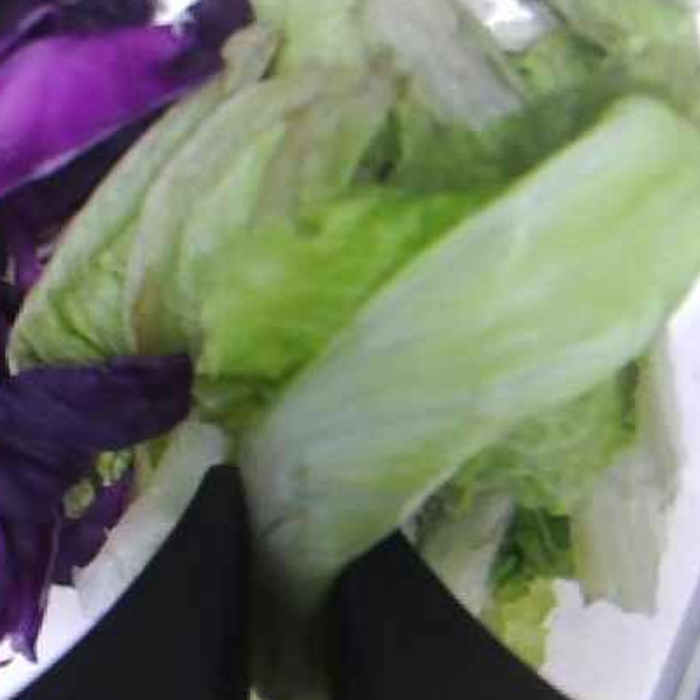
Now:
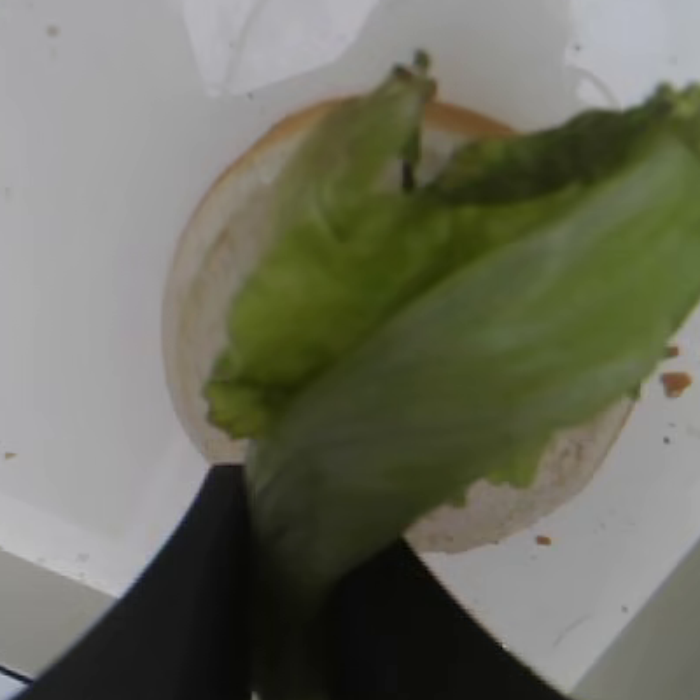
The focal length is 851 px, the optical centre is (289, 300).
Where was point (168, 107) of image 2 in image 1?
out of view
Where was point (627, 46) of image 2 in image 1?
out of view
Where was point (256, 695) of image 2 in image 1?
moved
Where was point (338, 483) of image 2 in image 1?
moved
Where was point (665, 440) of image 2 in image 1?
out of view
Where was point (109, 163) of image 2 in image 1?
out of view
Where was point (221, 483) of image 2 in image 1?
on the gripper
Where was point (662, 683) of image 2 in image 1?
out of view
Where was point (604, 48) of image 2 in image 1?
out of view
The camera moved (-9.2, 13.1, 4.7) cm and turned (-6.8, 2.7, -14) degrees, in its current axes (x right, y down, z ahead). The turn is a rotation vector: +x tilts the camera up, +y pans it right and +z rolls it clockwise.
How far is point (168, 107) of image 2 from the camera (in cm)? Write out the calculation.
Same point in image 1: out of view, so can't triangulate
Estimated depth ≈ 16.4 cm
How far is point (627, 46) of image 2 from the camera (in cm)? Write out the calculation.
Same point in image 1: out of view, so can't triangulate
Estimated depth ≈ 14.9 cm
